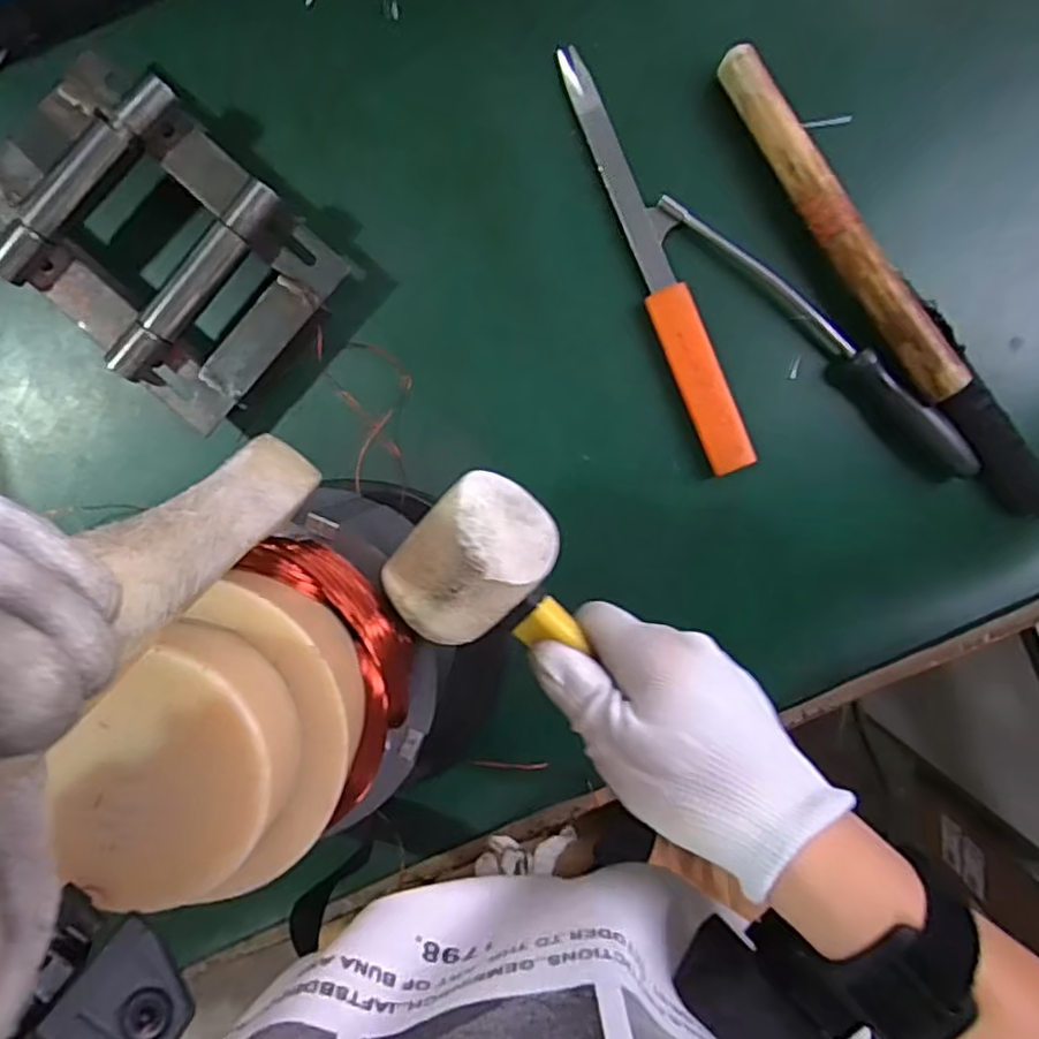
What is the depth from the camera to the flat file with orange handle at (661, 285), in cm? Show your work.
Edges: (564, 48), (737, 472)
True size parallel to the image plane ≈ 27.5 cm
Apparent size = √((737 - 564)² + (472 - 48)²) = 458 px
Focal length ≈ 730 px
Depth = focal length × true size / apparent size = 730 × 27.5 / 458 = 43.8 cm
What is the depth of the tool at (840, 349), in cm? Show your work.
Edges: (667, 196), (974, 476)
True size parallel to the image plane ≈ 25.0 cm
Apparent size = √((974 - 667)² + (476 - 196)²) = 416 px
Depth = focal length × true size / apparent size = 730 × 25.0 / 416 = 43.9 cm
